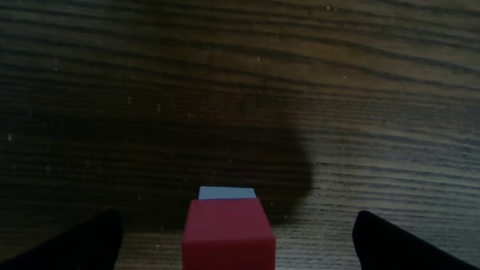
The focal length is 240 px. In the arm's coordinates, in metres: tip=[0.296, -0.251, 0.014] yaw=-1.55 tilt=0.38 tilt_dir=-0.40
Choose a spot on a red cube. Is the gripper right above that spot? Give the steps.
Red cube: at (228, 234)
Where the gripper would land: (230, 203)
Gap right in the picture ≈ -0.005 m
Gap up in the picture ≈ 0.011 m (as if seen from straight overhead; perspective puts the point's pixel below the landing spot)
Picture right, in the arm's axes = (cos(yaw), sin(yaw)) = (cos(-1.55), sin(-1.55)) = (0.021, -1.000)
Picture up, in the arm's axes = (-sin(yaw), cos(yaw)) = (1.000, 0.021)
Move = gap right * picture right + gap up * picture up = -0.005 * (0.021, -1.000) + 0.011 * (1.000, 0.021) = (0.011, 0.005) m
New position = tip + move = (0.296, -0.251) + (0.011, 0.005) = (0.307, -0.246) m
Length of the move = sqrt(0.011^2 + 0.005^2) = 0.012 m
Lined up (within 0.02 m)? 0.012 < 0.02, so yes
